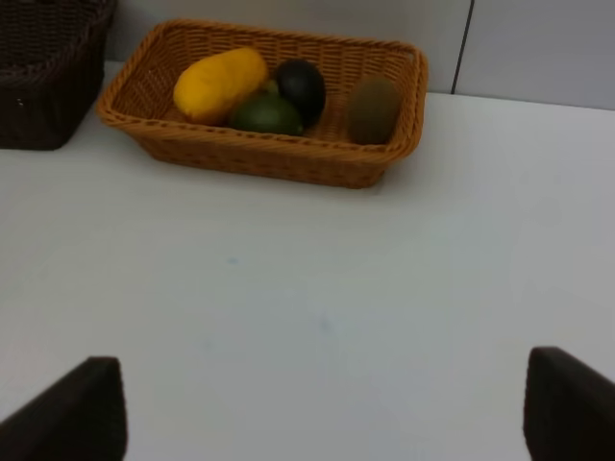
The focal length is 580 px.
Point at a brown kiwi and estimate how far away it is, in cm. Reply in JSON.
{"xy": [375, 103], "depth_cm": 55.9}
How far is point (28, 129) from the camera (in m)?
0.56
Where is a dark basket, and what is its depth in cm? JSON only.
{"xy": [52, 38], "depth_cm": 67.4}
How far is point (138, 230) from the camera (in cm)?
51.5
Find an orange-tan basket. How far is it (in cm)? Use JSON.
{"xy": [135, 105], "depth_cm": 57.9}
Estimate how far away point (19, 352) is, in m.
0.43
